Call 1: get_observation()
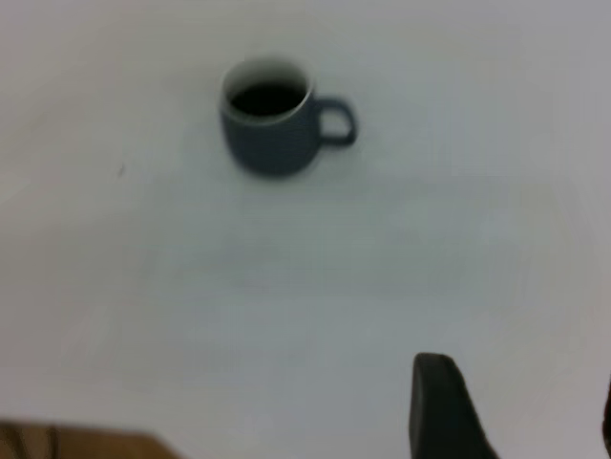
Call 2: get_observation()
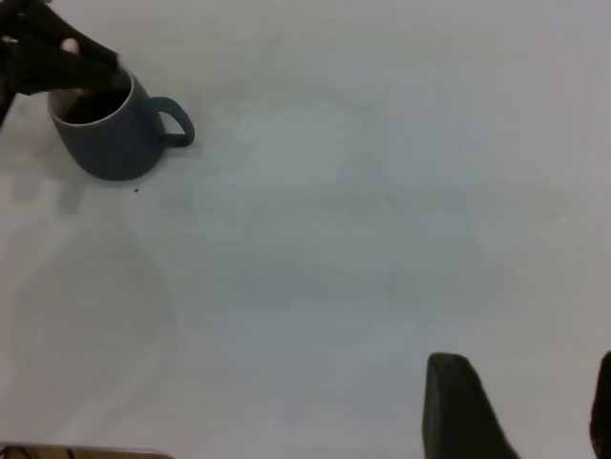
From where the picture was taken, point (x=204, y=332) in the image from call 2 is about 510 mm away.
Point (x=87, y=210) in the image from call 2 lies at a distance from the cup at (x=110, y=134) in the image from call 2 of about 87 mm.
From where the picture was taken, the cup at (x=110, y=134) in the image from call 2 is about 543 mm away.
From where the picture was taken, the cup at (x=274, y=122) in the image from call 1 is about 488 mm away.
